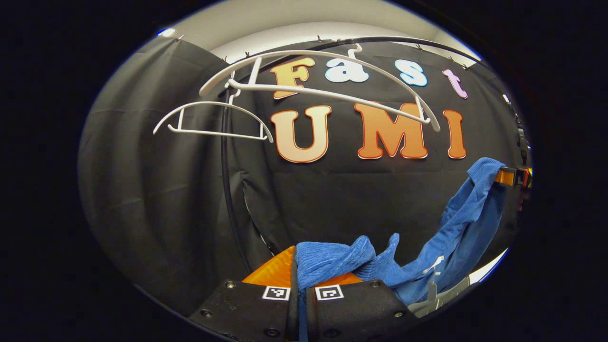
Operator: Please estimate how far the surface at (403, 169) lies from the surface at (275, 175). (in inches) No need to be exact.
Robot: 27
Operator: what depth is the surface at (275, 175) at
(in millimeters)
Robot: 840
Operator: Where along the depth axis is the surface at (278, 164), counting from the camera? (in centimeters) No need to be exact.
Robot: 81
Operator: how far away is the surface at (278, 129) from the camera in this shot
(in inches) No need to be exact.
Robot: 30
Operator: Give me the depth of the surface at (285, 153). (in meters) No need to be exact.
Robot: 0.78
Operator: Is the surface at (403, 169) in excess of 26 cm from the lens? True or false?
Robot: True
